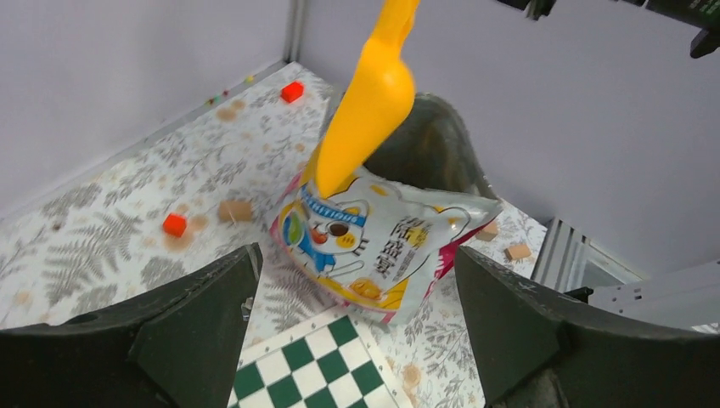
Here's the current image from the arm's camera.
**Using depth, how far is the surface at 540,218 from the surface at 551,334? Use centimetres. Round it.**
About 85 centimetres, straight-line.

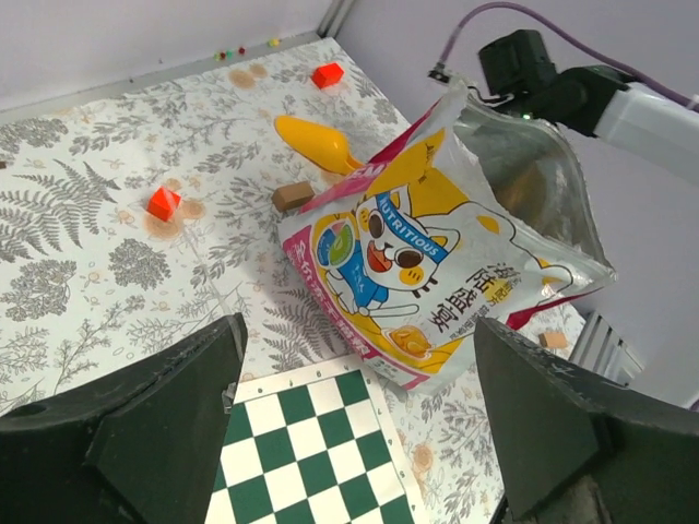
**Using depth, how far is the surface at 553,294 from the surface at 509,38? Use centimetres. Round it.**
About 29 centimetres, straight-line.

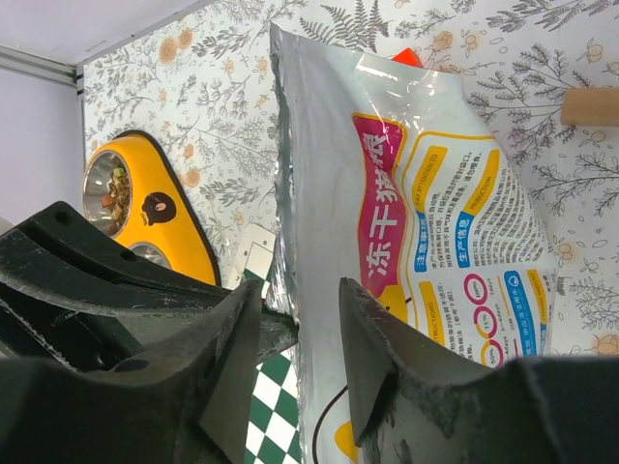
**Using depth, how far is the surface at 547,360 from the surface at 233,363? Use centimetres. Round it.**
About 6 centimetres, straight-line.

